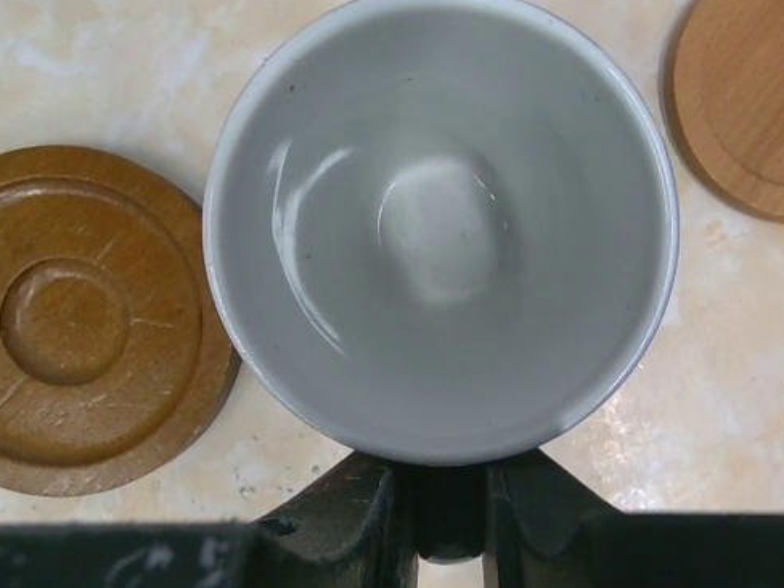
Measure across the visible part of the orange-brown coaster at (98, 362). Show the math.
True span ~ 10.6 cm
Edges: (98, 151), (98, 490)
Apparent span = 490 - 151 = 339 px
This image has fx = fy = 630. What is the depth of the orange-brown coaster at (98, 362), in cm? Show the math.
Distance from the camera = focal length * true span / apparent span = 630 * 10.6 / 339 = 19.7 cm
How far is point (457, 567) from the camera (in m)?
0.21
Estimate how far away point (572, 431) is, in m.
0.21
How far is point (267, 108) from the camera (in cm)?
9.4
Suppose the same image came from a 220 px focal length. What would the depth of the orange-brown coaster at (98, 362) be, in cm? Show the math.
Distance from the camera = focal length * true span / apparent span = 220 * 10.6 / 339 = 6.9 cm
